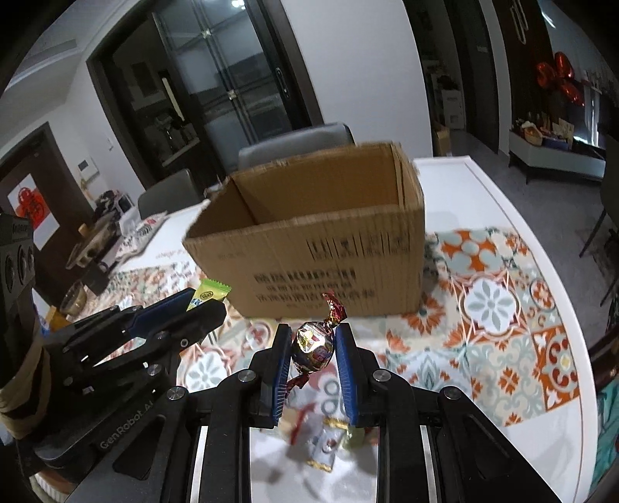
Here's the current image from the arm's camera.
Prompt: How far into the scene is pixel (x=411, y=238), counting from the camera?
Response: About 169 millimetres

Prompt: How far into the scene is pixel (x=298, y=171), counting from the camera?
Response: About 292 millimetres

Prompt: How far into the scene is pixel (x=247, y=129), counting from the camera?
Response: About 1313 millimetres

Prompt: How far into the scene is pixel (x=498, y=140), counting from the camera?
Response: About 1697 millimetres

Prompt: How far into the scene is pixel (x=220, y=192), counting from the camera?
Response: About 288 millimetres

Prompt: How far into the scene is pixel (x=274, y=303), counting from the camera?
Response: About 272 millimetres

